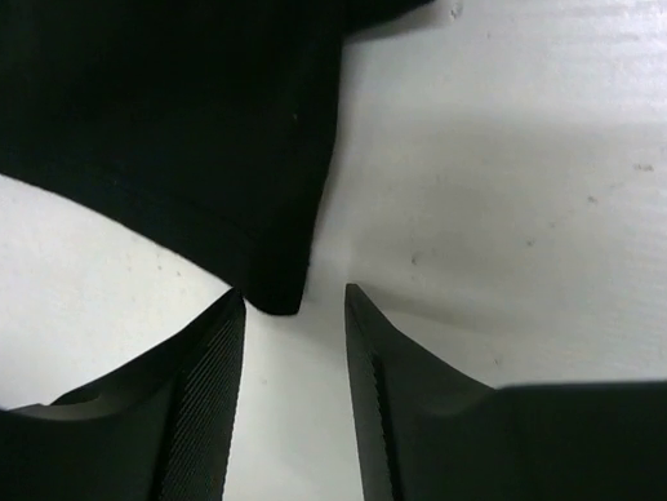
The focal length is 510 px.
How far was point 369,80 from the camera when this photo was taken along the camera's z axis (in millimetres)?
132

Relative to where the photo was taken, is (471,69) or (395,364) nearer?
(395,364)

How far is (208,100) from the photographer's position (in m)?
0.153

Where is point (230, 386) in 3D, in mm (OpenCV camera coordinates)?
(-25, 33, 123)

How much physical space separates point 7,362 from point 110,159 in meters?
0.159

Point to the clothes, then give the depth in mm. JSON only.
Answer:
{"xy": [154, 72], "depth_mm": 158}

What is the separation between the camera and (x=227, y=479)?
0.661ft

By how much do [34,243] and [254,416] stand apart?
13.4 cm

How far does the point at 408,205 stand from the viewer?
0.447 feet

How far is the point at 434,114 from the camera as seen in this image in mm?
127

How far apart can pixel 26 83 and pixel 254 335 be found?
0.134 m

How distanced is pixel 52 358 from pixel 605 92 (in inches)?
9.98

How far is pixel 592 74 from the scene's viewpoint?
10.9cm

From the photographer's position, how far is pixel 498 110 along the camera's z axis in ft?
0.392

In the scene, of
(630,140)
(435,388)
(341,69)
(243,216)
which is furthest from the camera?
(243,216)

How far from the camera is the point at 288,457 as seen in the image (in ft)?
0.597

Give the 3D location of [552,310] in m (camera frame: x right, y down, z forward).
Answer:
(0.053, 0.014, 0.126)

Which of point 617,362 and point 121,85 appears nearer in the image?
point 617,362
